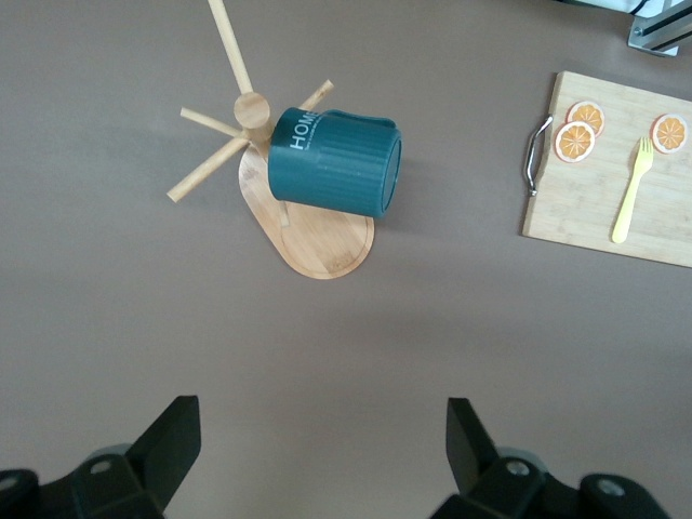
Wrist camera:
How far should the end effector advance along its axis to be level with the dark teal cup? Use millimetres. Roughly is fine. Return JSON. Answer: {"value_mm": 179}
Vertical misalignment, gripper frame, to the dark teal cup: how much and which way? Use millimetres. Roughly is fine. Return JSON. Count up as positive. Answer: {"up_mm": 130}
